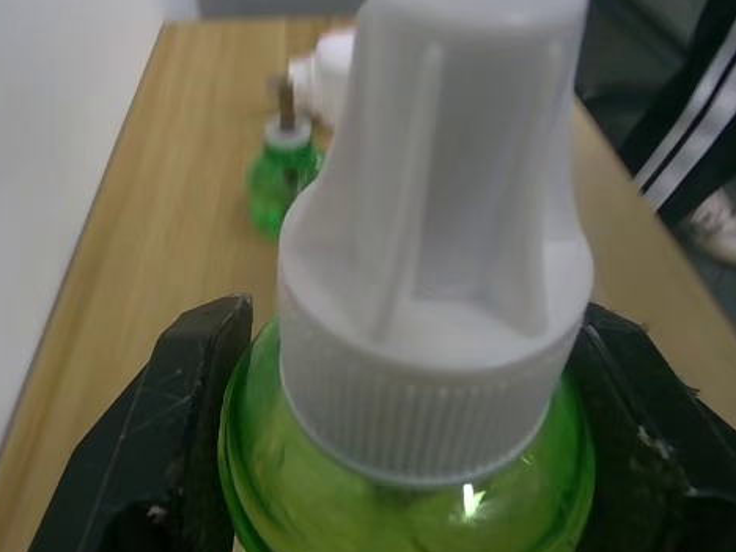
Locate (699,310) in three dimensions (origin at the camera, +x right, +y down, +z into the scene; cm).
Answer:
(13.7, 1.4, 26.6)

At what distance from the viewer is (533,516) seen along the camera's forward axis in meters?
0.07

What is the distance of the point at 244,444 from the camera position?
0.221ft

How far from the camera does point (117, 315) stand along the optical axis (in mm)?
263

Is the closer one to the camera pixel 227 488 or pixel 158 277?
pixel 227 488

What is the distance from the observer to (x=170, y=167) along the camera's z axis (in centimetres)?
34.1

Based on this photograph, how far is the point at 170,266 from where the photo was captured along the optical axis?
28.4 centimetres

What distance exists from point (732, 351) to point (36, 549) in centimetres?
26.2

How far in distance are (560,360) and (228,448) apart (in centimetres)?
3.6

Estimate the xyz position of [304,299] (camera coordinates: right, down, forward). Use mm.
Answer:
(-6, 2, 57)

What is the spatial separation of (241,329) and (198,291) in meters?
0.20

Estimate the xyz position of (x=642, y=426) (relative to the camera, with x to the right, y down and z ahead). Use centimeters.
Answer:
(2.8, 1.5, 6.5)

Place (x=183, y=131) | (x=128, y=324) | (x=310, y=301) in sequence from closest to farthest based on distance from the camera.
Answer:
(x=310, y=301)
(x=128, y=324)
(x=183, y=131)

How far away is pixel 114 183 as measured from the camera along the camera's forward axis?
33.0 centimetres

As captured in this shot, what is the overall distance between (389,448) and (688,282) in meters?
0.26

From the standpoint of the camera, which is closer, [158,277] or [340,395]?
[340,395]

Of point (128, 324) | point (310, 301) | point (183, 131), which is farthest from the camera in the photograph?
point (183, 131)

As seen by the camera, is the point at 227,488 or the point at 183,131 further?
the point at 183,131

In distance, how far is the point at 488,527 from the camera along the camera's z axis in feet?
0.21

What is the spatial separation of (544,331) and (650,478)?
2.0 centimetres

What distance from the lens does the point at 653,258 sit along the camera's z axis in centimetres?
28.7

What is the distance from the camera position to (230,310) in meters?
0.08
